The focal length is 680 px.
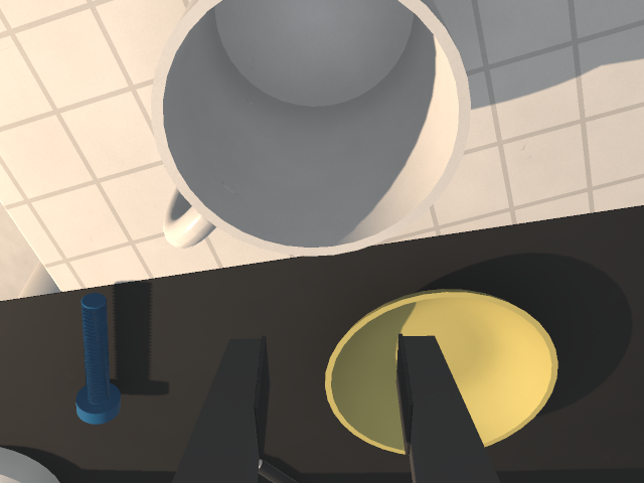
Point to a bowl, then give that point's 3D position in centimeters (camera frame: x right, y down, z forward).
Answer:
(474, 348), at (7.9, 5.6, 35.2)

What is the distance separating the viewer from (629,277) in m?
0.331

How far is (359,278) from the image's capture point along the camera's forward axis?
1.086 ft

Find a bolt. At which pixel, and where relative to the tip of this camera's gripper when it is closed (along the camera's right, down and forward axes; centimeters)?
(98, 388), offset (-11.9, 4.9, 19.6)

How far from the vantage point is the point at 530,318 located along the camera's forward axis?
1.025ft

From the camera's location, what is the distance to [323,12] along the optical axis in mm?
255

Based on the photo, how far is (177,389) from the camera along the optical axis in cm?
37.5

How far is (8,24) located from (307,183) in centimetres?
13.8

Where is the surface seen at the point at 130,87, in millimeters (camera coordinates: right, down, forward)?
(-78, -63, 276)

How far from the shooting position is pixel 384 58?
265 mm

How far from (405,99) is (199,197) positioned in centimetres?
9.0

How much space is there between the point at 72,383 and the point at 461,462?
30.2 cm

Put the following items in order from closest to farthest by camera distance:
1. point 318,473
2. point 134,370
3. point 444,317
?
point 444,317
point 134,370
point 318,473

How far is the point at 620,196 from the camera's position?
30.6cm

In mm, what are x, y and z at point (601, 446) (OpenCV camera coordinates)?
(166, 122, 402)

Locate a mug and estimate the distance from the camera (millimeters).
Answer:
(307, 121), 264 millimeters

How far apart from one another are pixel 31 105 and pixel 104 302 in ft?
0.319

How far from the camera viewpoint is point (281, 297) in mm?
338

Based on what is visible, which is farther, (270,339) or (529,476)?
(529,476)

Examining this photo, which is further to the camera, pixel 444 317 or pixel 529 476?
pixel 529 476
